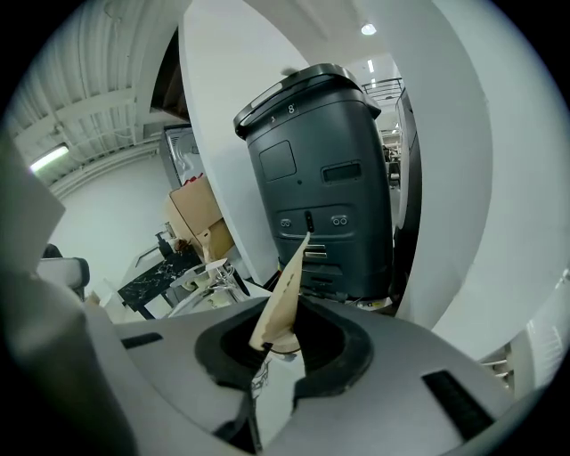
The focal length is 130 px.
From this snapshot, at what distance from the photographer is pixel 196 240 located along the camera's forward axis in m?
0.67

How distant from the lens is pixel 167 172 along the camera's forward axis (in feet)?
4.01

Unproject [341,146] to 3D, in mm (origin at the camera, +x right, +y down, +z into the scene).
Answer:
(163, -251, 345)

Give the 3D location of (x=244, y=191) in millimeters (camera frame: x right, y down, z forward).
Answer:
(-245, -231, 743)

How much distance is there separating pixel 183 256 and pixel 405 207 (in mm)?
1307

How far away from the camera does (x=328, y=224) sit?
0.48m

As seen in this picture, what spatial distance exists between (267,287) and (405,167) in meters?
1.13

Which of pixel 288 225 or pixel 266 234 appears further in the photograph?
pixel 266 234

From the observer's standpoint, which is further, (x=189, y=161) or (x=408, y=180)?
(x=189, y=161)

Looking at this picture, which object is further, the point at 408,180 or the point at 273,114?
the point at 408,180

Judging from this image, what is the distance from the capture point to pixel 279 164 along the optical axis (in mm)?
469

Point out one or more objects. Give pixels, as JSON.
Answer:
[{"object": "sloped lid", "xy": [307, 77]}]

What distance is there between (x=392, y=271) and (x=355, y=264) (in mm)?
215

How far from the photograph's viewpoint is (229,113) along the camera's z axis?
606 millimetres

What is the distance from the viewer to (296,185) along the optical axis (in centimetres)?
47.3

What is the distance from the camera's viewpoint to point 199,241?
2.193 ft

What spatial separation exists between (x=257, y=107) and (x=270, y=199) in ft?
1.17

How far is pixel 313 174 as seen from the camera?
0.42 meters
